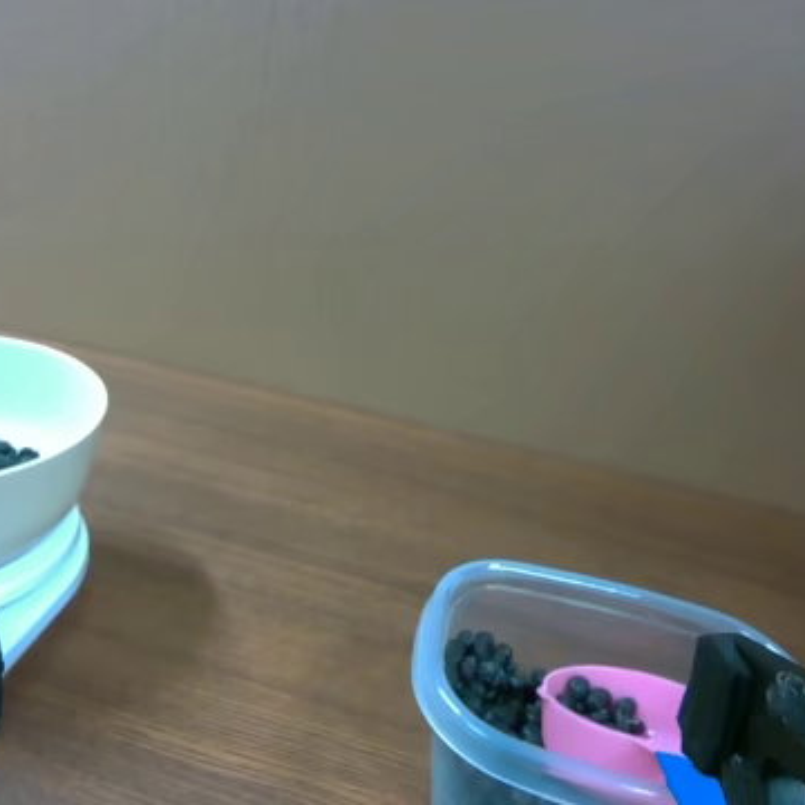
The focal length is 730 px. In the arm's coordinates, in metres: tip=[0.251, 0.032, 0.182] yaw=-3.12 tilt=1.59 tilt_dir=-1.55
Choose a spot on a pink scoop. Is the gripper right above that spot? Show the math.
Pink scoop: pixel (589, 741)
Where the gripper would land: below the picture
Gap right in the picture ≈ 0.109 m
Gap up in the picture ≈ 0.122 m
Picture right, in the arm's axes = (cos(yaw), sin(yaw)) = (cos(-3.12), sin(-3.12)) = (-1.000, -0.022)
Picture up, in the arm's axes = (-sin(yaw), cos(yaw)) = (0.022, -1.000)
Move = gap right · picture right + gap up · picture up = 0.109 · (-1.000, -0.022) + 0.122 · (0.022, -1.000) = (-0.106, -0.124) m
Goal = tip + move = (0.251, 0.032) + (-0.106, -0.124) = (0.145, -0.092) m
Length of the move = √((-0.106)² + (-0.124)²) = 0.163 m
Lined up (within 0.02 m)? 0.163 ≥ 0.02, so no
